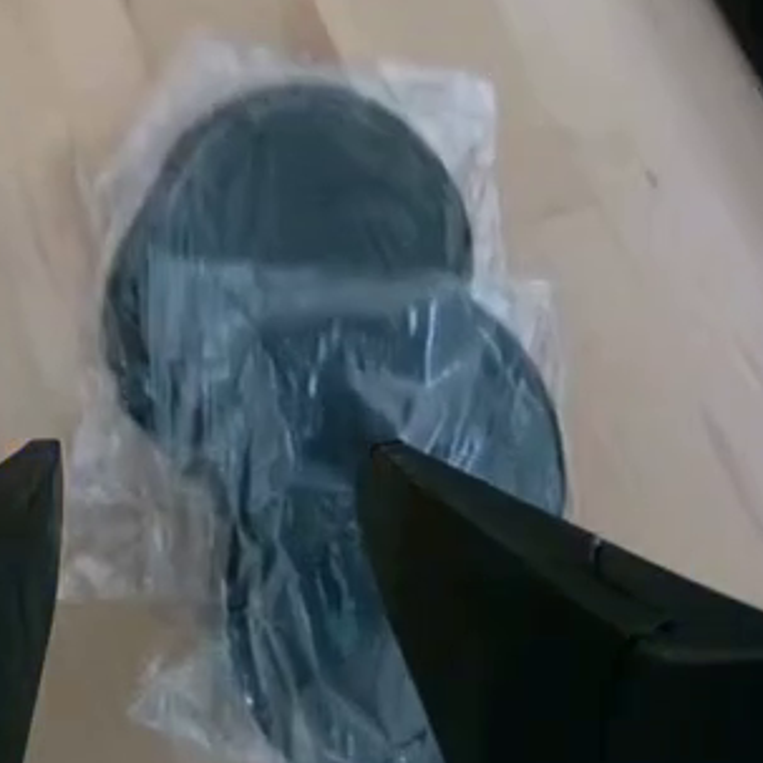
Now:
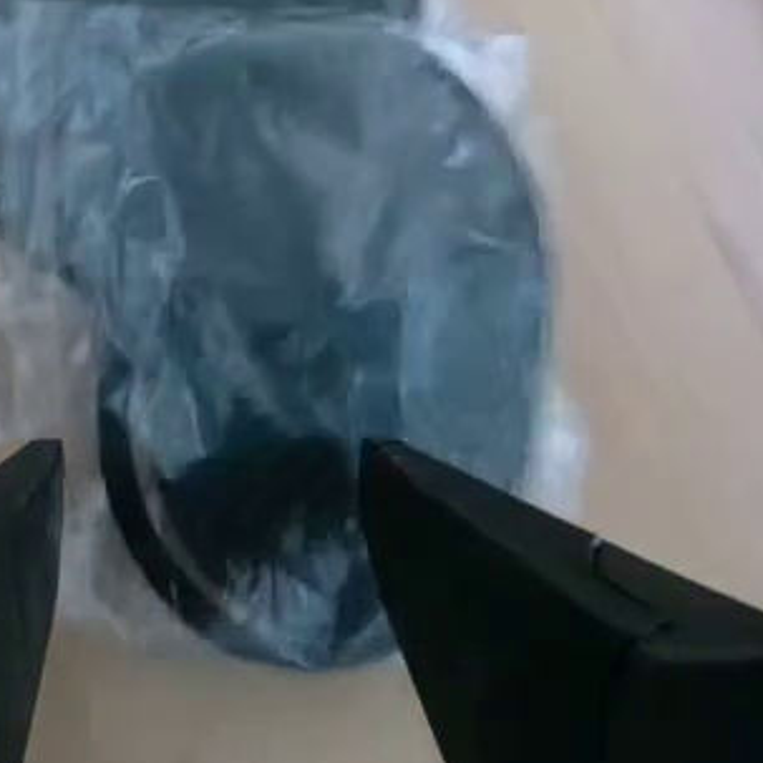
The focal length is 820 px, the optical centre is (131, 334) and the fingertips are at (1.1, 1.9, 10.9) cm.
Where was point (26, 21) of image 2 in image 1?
[168, 274]
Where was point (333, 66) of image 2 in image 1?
[406, 323]
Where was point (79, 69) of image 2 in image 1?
[209, 312]
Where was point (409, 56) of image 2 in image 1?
[461, 305]
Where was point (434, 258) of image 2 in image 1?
[481, 461]
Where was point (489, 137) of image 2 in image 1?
[523, 369]
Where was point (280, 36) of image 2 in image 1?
[362, 290]
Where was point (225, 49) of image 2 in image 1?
[320, 298]
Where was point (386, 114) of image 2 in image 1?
[443, 351]
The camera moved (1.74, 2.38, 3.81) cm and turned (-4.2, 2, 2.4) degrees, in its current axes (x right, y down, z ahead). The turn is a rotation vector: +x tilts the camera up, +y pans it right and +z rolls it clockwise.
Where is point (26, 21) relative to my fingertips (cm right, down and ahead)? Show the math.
In image 1: (168, 274)
Lens distortion: small
Without the rotation = (168, 274) rotated by (4.2, -2, -2.4) degrees = (136, 212)
Parallax in y = 212 - 21 = 191 px
Pixels from centre = 212 - 334 = -122 px
Depth = (focal length * move down - pixels from centre * move ahead) / parallax = (820 * 2.38 - (-122) * 3.81) / 191 = (1951.6 - (-464.82)) / 191 = 2416.42 / 191 = 12.7 cm
Right of the camera = (x - centre x) * depth / focal length = (26 - 131) * 12.7 / 820 = -1.6 cm
Down from the camera = (y - centre y) * depth / focal length = (21 - 334) * 12.7 / 820 = -4.8 cm
Offset = (right, down, depth) - fingertips = (-1.6, -4.8, 12.7) - (1.1, 1.9, 10.9) = (-2.7, -6.7, 1.8) cm
If I closed now, would that point be between the fingertips? no
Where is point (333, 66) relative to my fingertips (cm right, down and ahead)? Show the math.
In image 1: (406, 323)
Lens distortion: small
Without the rotation = (406, 323) rotated by (4.2, -2, -2.4) degrees = (374, 252)
Parallax in y = 252 - 66 = 186 px
Pixels from centre = 252 - 334 = -82 px
Depth = (focal length * move down - pixels from centre * move ahead) / parallax = (820 * 2.38 - (-82) * 3.81) / 186 = (1951.6 - (-312.42)) / 186 = 2264.02 / 186 = 12.2 cm
Right of the camera = (x - centre x) * depth / focal length = (333 - 131) * 12.2 / 820 = 3.0 cm
Down from the camera = (y - centre y) * depth / focal length = (66 - 334) * 12.2 / 820 = -4.0 cm
Offset = (right, down, depth) - fingertips = (3.0, -4.0, 12.2) - (1.1, 1.9, 10.9) = (1.9, -5.9, 1.3) cm
If I closed now, would that point be between the fingertips? no
